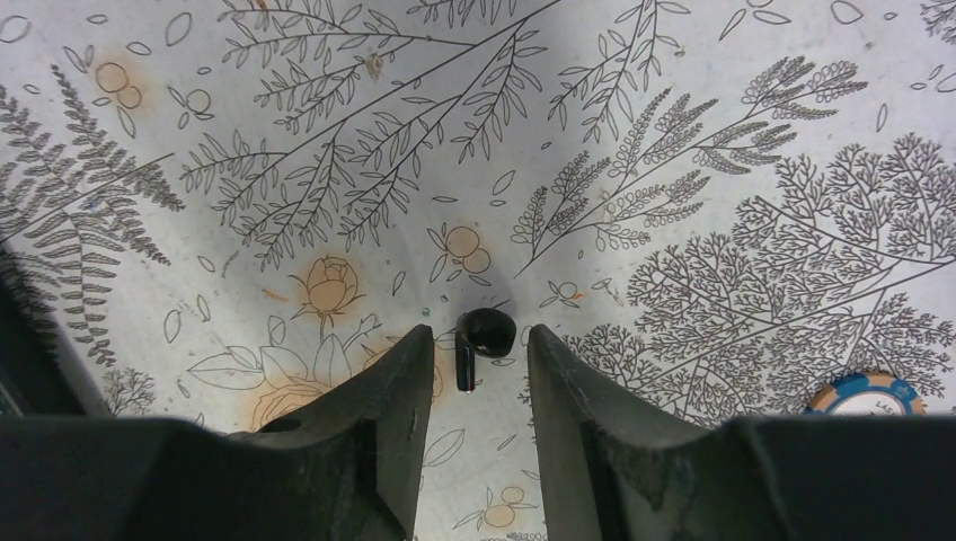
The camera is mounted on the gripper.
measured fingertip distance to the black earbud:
0.5 centimetres
